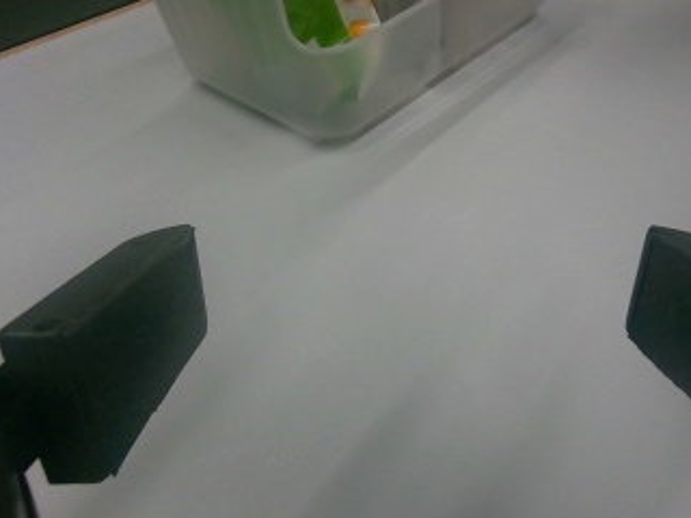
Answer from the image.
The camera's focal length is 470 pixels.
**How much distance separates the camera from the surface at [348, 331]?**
Somewhere near 6.3 in.

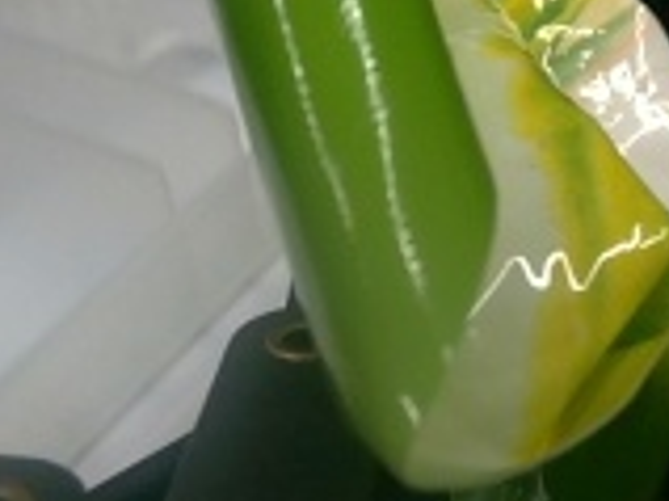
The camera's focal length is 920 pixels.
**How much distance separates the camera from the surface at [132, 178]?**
Somewhere near 10.0 in.

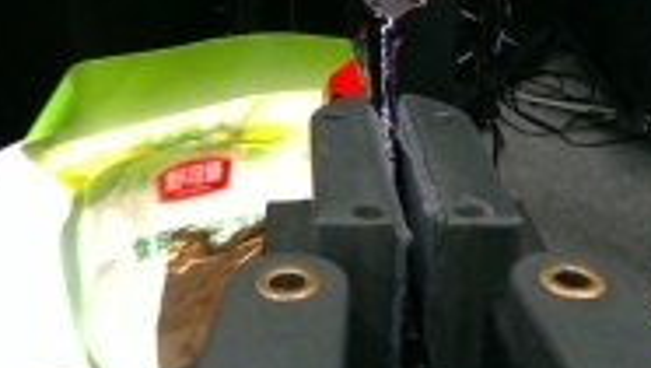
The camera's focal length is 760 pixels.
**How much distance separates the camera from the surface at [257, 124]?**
Somewhere near 14.0 in.

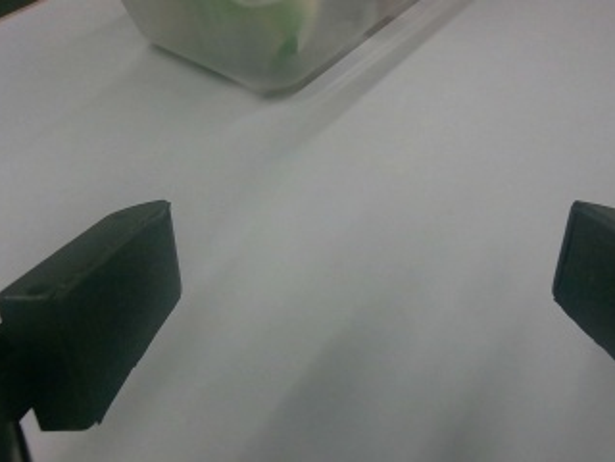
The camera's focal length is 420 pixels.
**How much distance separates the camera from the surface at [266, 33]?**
Somewhere near 7.4 in.

